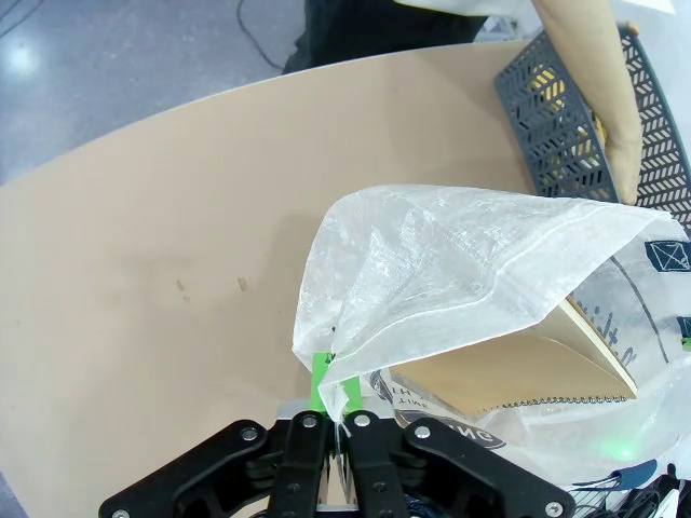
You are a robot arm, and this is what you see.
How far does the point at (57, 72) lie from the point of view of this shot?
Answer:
About 989 millimetres
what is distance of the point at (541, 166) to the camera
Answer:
About 431 millimetres
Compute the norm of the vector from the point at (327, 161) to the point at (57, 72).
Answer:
About 1375 millimetres
